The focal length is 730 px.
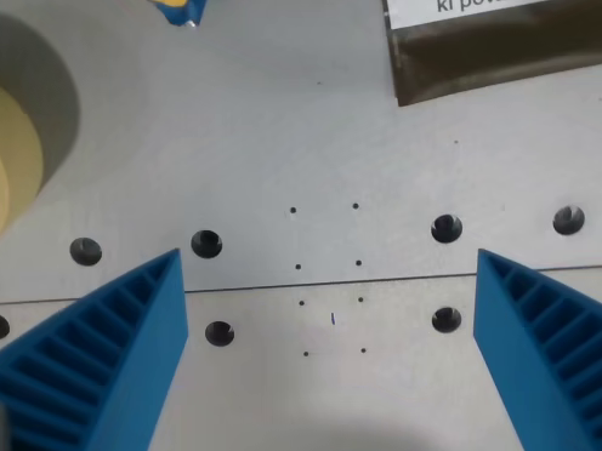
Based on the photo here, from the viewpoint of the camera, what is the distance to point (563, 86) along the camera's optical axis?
0.39m

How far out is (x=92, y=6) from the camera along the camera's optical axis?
1.260 feet

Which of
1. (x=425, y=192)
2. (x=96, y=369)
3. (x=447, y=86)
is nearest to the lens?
(x=96, y=369)

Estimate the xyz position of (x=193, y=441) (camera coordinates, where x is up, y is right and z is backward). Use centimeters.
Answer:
(-14.4, -7.1, -48.8)

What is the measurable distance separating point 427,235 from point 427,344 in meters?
0.07

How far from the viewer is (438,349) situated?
1.494ft

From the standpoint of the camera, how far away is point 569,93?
0.39 meters

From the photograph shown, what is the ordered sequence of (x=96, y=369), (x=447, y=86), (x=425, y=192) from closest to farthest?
(x=96, y=369), (x=447, y=86), (x=425, y=192)

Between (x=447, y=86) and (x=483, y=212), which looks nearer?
(x=447, y=86)

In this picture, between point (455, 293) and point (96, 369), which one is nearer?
point (96, 369)

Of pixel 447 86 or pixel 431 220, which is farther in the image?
pixel 431 220

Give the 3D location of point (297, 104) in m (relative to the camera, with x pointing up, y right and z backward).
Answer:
(0.065, -0.002, -0.400)

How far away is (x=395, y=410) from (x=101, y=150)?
0.798 feet

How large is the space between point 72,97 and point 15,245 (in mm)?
98

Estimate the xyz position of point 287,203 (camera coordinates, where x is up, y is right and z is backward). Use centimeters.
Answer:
(1.3, -0.8, -42.1)

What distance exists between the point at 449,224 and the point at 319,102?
104 millimetres

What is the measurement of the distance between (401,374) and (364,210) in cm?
11.5

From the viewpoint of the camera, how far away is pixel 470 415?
18.63 inches

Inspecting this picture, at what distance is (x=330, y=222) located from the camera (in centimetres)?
42.5

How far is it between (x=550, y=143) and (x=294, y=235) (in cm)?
15.3

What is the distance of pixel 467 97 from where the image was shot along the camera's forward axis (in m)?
0.40

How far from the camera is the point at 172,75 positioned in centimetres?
39.6

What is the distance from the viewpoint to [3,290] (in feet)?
1.47
